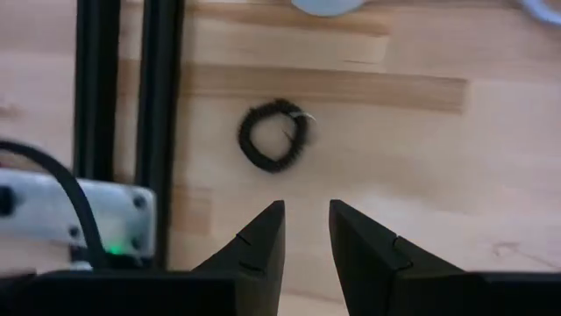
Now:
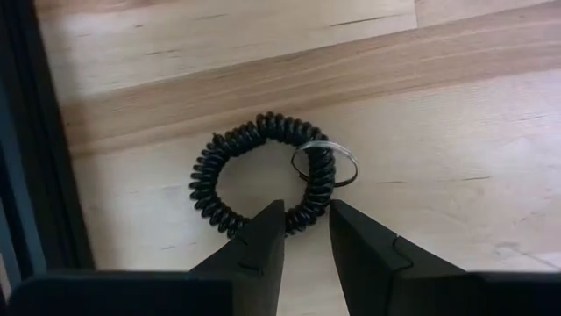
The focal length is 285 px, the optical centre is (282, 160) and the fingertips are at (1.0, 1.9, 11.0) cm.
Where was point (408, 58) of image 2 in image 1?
[376, 88]
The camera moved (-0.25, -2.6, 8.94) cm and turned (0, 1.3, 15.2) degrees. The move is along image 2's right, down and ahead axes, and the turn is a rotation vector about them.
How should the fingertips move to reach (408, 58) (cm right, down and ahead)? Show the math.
Same point in image 1: (376, 88)
Lens distortion: small
Without the rotation = (376, 88) rotated by (0, -1.3, -15.2) degrees = (347, 67)
Parallax in x = 347 - 408 = -61 px
Pixels from centre = 347 - 282 = 65 px
Depth = (focal length × move right - pixels from centre × move ahead) / parallax = (285 × (-0.25) - 65 × 8.94) / (-61) = (-71.25 - 581.1) / (-61) = -652.35 / (-61) = 10.7 cm
Right of the camera = (x - centre x) × depth / focal length = (408 - 282) × 10.7 / 285 = 4.7 cm
Down from the camera = (y - centre y) × depth / focal length = (58 - 160) × 10.7 / 285 = -3.8 cm
From the fingertips = (right, down, depth) - fingertips = (4.7, -3.8, 10.7) - (1.0, 1.9, 11.0) = (3.7, -5.7, -0.3) cm
If I closed now, would that point be between the fingertips? no
